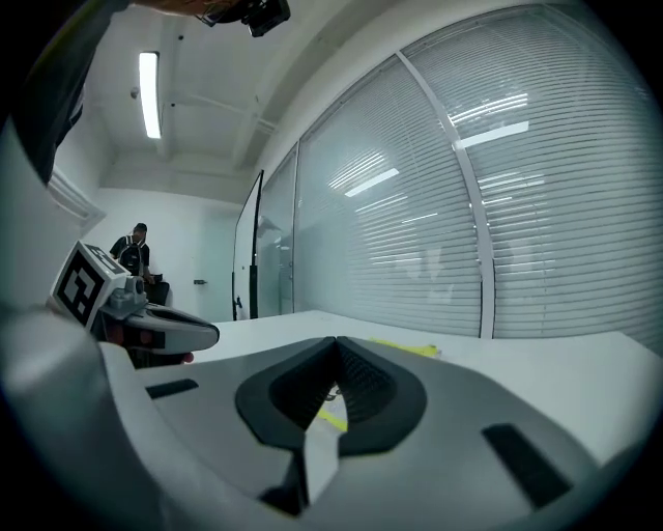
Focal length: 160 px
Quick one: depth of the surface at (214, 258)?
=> Approximately 217.8 cm.
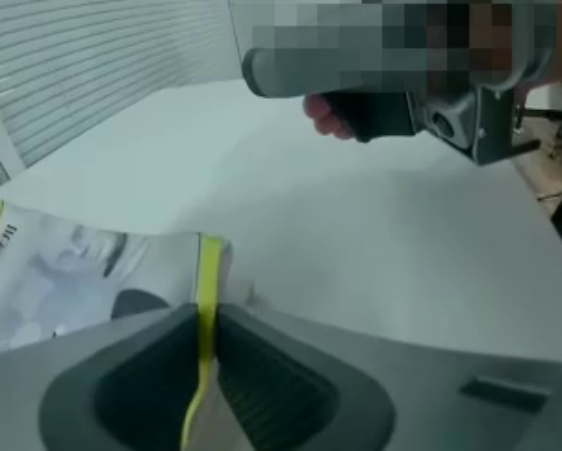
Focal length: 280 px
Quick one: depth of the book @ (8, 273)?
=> Approximately 13.8 cm.
